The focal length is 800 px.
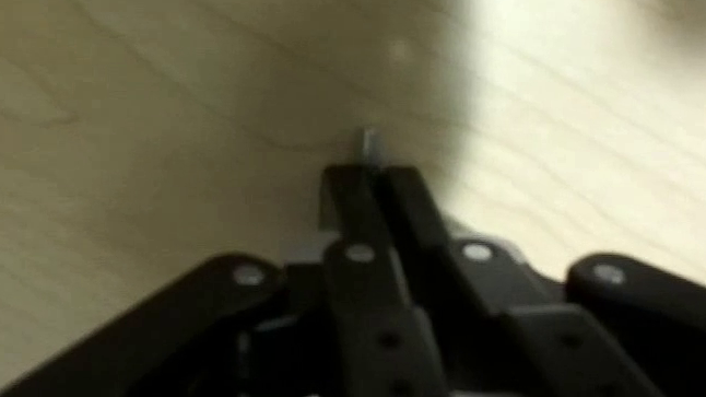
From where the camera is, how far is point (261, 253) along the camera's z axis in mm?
175

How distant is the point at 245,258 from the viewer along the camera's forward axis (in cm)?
12.4

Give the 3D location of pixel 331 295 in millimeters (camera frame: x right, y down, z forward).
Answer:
(-3, 14, 117)

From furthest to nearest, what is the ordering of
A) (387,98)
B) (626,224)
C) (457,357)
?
(626,224) > (387,98) > (457,357)

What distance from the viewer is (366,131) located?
0.555 ft

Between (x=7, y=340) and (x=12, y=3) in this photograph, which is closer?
(x=12, y=3)

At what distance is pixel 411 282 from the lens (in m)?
0.15

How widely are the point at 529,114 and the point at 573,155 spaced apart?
0.01 meters

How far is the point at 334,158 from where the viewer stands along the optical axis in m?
0.17

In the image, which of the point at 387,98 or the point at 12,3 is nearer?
the point at 12,3

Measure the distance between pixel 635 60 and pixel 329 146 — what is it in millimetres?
65

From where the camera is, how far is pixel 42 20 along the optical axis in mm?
147

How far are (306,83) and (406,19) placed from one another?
0.077 ft

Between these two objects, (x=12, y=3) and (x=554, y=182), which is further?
(x=554, y=182)

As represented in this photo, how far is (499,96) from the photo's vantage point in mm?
172

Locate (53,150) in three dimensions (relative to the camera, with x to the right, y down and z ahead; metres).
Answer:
(-0.061, -0.010, 0.157)

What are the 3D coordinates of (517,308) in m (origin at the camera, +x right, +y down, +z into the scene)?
(0.021, 0.014, 0.112)

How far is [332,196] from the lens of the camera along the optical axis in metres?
0.16

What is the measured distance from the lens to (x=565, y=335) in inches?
4.20

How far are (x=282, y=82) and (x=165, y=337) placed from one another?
7.1cm

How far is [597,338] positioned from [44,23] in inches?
4.36

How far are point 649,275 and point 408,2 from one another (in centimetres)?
6.8

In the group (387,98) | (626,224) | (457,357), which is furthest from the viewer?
(626,224)
